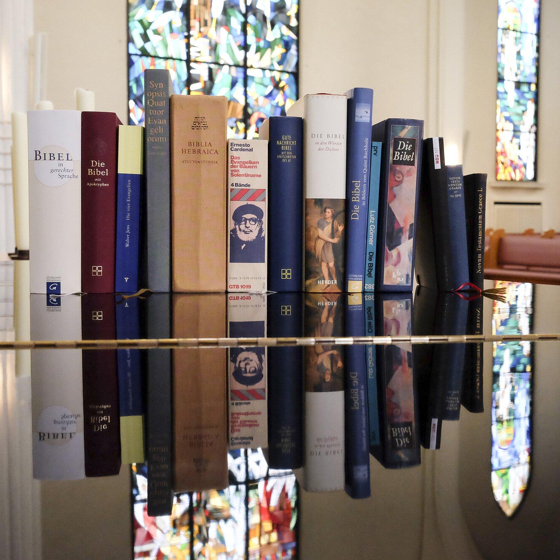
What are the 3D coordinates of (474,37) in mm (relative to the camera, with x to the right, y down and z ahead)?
(1827, -2282, 4781)

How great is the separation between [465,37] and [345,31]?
4.11 feet

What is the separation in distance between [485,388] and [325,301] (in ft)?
1.20

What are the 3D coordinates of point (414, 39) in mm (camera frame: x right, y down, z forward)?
(1187, -2115, 4469)

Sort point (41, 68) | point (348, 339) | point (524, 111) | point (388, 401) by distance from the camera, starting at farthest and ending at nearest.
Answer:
point (524, 111), point (41, 68), point (348, 339), point (388, 401)

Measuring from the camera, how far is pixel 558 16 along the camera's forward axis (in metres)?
5.18

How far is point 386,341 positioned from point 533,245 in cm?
403

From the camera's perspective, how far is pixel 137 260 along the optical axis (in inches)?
27.7

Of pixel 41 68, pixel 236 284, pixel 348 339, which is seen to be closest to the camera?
pixel 348 339

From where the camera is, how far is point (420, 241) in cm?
87

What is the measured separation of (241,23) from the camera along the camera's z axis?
13.5ft

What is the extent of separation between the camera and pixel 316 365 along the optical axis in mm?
302

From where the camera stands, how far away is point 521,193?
16.9 ft

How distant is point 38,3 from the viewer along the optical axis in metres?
3.42

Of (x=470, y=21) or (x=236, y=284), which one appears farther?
(x=470, y=21)

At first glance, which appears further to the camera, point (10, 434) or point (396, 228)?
point (396, 228)

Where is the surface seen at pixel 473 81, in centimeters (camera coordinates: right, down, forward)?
(183, -188, 481)

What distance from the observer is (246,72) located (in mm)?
4102

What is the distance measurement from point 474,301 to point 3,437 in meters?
0.57

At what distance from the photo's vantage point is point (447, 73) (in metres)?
4.59

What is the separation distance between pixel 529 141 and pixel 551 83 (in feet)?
2.13

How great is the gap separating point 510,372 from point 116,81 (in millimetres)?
3894
